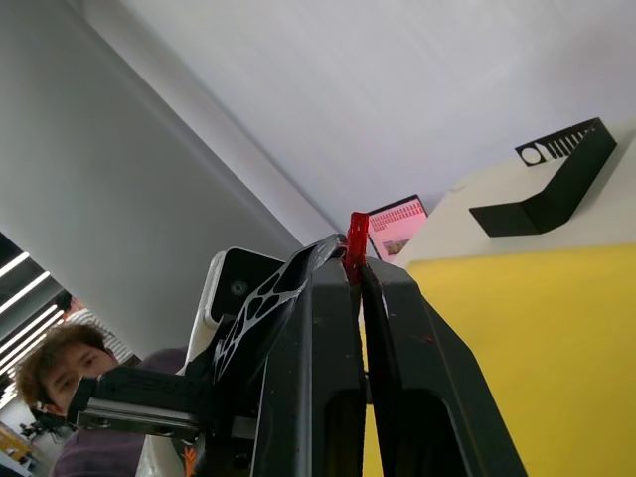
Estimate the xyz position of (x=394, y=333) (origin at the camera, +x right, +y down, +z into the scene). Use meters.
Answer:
(0.013, 0.017, 0.065)

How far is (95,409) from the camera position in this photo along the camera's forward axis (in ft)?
0.367

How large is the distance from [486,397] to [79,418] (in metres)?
0.110

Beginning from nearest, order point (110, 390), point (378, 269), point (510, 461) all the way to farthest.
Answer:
point (510, 461)
point (378, 269)
point (110, 390)

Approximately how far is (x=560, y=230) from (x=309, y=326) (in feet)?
1.720

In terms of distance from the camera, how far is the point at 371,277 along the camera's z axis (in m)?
0.084

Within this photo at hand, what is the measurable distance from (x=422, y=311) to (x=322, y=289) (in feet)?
0.062

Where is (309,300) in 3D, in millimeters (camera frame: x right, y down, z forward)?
(-1, 12, 73)

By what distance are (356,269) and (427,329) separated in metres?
0.029

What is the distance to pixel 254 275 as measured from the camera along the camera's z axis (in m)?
0.202

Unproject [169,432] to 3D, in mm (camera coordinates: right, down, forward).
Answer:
(-47, 63, 123)

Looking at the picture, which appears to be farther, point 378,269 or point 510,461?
point 378,269

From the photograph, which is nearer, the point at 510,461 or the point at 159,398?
the point at 510,461

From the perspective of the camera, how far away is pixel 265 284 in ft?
0.410

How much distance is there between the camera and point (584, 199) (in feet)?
1.636

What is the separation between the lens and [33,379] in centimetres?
90.0

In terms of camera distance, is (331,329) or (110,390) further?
(110,390)

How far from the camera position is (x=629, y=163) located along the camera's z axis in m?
0.488

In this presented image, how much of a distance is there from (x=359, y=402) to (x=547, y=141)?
663mm

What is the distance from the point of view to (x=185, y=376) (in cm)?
13.0

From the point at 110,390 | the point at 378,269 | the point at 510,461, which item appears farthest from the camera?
the point at 110,390

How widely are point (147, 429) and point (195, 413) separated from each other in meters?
0.015

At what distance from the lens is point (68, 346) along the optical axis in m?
0.925
